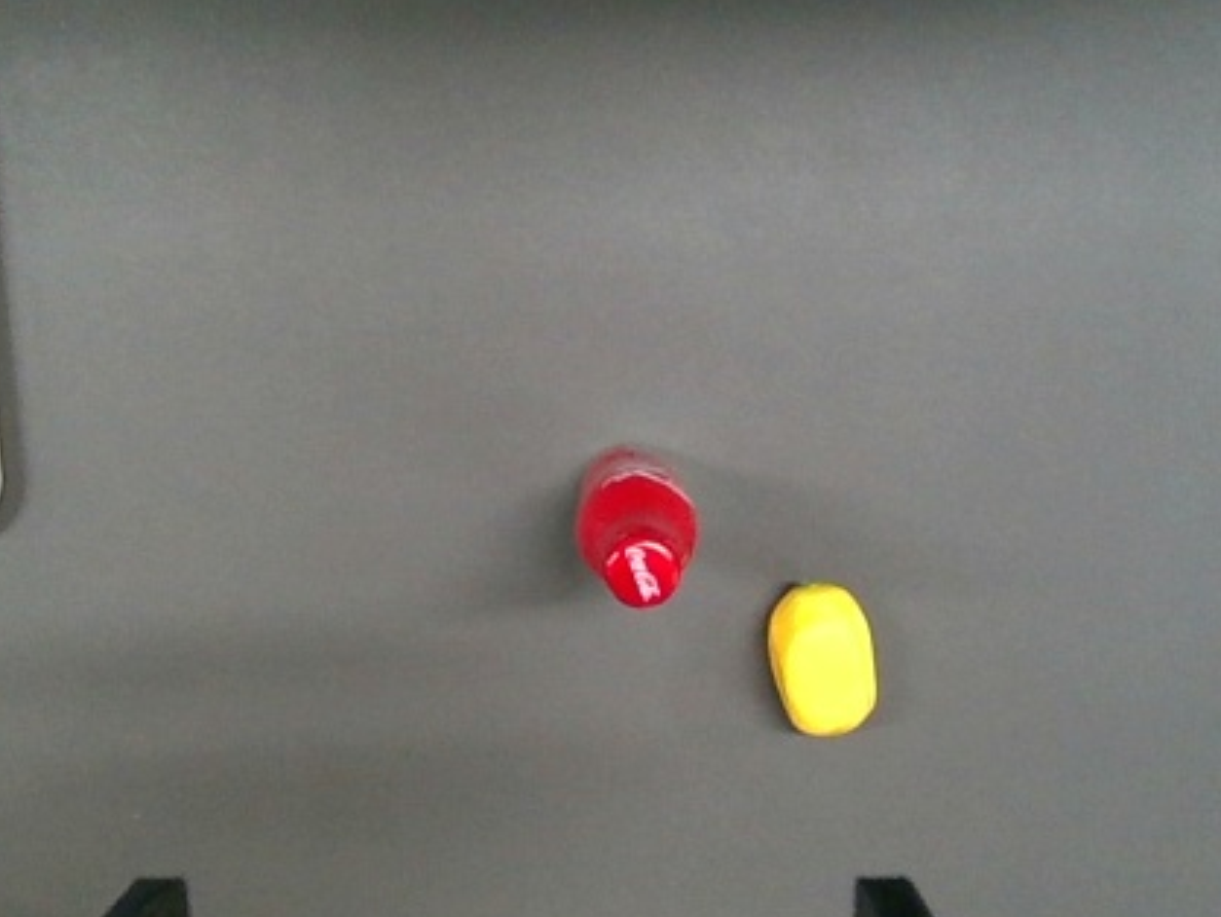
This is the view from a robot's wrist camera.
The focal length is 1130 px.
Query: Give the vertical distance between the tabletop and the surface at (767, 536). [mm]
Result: 0 mm
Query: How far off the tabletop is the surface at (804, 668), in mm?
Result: 43 mm
